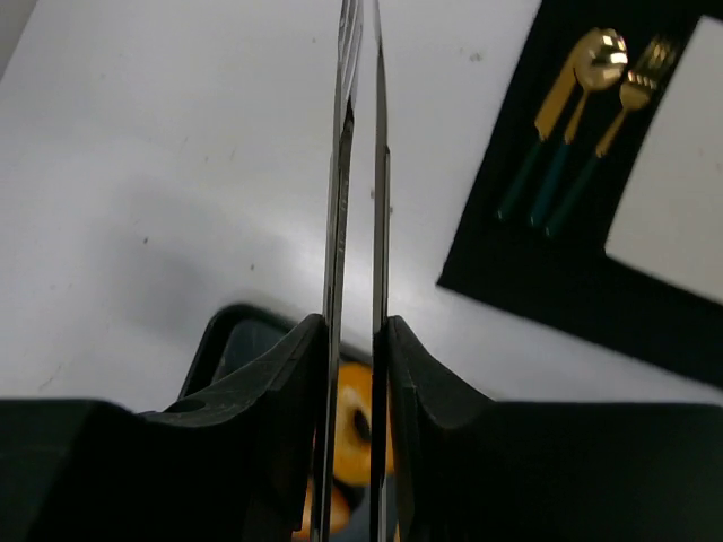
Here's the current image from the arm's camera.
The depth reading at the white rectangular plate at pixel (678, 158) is 35.8cm.
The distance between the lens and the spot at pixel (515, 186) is 38.4cm.
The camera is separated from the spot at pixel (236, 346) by 44.0cm.
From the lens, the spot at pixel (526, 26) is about 41.6cm away.
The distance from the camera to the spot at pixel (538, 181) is 38.3cm.
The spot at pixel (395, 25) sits 44.9cm from the camera.
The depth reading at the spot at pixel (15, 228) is 52.8cm.
